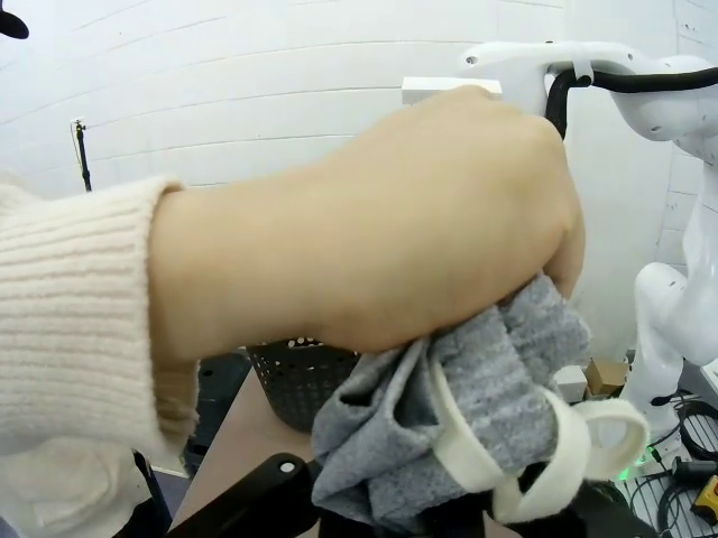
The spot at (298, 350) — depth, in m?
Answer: It's about 0.567 m away.
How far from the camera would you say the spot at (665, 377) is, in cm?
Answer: It's 57.9 cm away.
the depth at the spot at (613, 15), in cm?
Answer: 119.3 cm or so.
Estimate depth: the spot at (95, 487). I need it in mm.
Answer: 418 mm, roughly.
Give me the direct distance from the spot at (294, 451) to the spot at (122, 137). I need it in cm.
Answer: Approximately 176.0 cm.
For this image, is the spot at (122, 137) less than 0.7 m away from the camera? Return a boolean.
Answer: false
